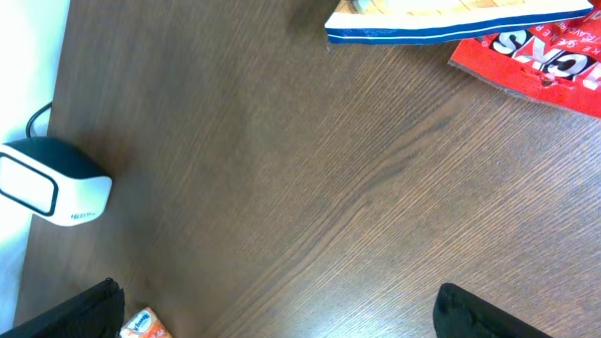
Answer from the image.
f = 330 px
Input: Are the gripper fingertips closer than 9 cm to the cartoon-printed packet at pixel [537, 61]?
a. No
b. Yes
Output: a. No
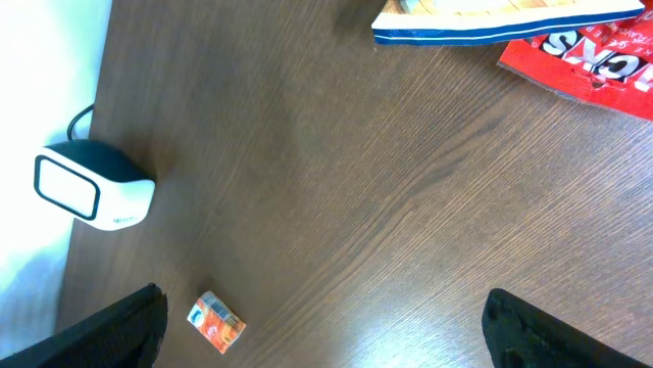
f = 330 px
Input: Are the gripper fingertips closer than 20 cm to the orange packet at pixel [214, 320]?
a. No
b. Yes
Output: a. No
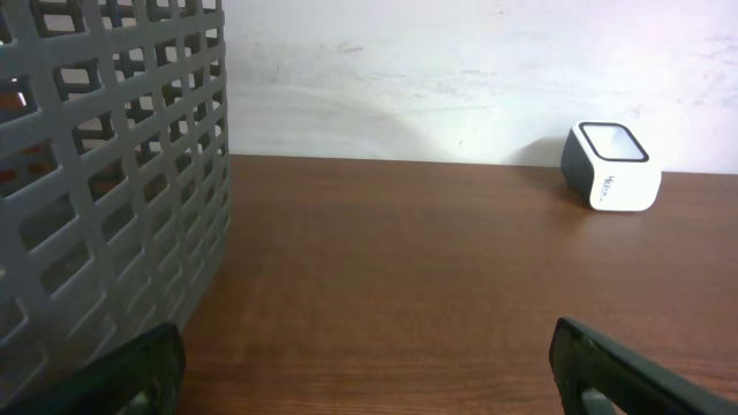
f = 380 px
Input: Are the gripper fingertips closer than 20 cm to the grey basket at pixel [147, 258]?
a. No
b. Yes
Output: b. Yes
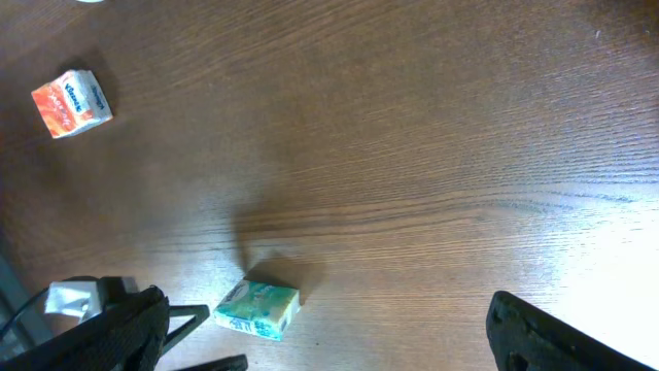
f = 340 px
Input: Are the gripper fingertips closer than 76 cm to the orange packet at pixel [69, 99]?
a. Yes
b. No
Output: a. Yes
